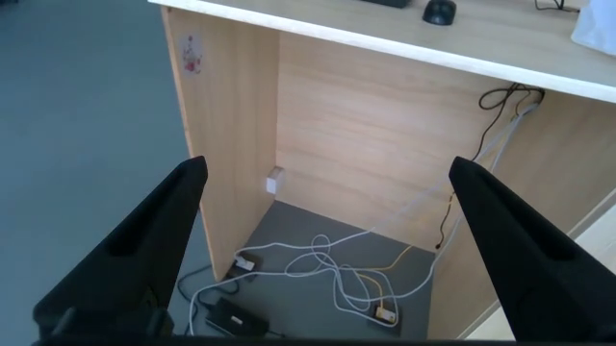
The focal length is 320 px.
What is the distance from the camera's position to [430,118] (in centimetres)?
95.2

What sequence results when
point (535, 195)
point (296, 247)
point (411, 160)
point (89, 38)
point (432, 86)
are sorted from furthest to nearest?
point (89, 38)
point (296, 247)
point (411, 160)
point (432, 86)
point (535, 195)

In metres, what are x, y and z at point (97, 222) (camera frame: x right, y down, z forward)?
(-0.846, 0.166, 1.267)

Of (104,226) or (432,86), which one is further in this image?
(104,226)

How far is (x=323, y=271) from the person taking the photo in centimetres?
119.2

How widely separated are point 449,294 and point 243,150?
2.538ft

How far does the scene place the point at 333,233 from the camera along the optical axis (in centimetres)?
130.8

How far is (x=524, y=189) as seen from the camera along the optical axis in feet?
2.387

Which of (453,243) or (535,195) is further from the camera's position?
(453,243)

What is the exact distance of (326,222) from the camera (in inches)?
52.67

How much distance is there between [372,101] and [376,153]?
0.622 ft

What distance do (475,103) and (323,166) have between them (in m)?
0.540

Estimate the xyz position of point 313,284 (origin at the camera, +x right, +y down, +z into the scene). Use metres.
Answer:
(0.015, 0.378, 1.156)

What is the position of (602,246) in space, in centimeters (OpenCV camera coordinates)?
(47.3, 10.5, 51.7)

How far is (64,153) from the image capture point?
1523 millimetres

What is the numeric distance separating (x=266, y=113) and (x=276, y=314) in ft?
2.200

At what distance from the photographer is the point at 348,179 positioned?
1.196 meters

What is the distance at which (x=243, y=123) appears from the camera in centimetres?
90.9

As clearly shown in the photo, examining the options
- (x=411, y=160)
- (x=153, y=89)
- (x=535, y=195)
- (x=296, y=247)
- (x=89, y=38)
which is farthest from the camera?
(x=89, y=38)

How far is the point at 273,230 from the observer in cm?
131.0

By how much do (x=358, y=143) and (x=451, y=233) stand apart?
0.468 m

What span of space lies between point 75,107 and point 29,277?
1.047 meters

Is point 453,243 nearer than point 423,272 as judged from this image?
Yes
